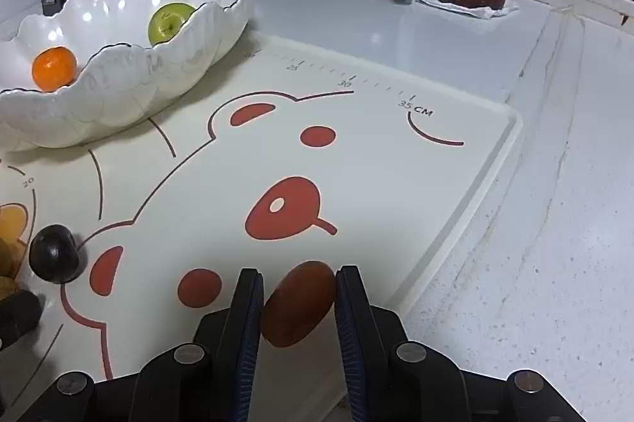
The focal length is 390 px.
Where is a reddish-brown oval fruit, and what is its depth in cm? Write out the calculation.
Location: (297, 311)
Opposite edges: (276, 286), (321, 321)
Span in pixels = √((321 − 276)² + (321 − 286)²) = 57 px
Real span ≈ 1.8 cm
Depth = focal length × real span / span in pixels = 390 × 1.8 / 57 = 12.3 cm
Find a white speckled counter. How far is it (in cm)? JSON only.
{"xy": [611, 247], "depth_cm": 14.7}
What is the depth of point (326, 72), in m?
0.289
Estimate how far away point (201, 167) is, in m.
0.220
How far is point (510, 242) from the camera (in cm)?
16.0
